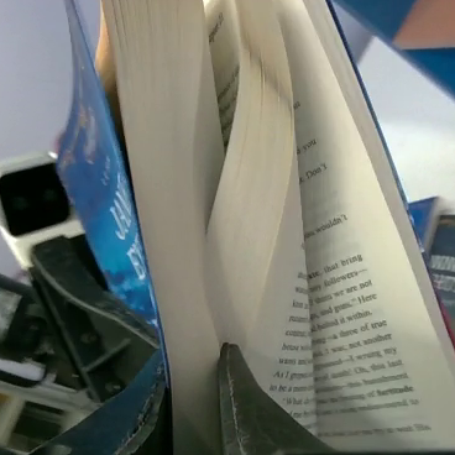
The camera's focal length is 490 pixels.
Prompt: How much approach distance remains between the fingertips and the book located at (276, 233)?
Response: approx. 1.0 in

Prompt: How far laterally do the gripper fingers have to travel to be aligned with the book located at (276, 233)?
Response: 0.9 in to the right

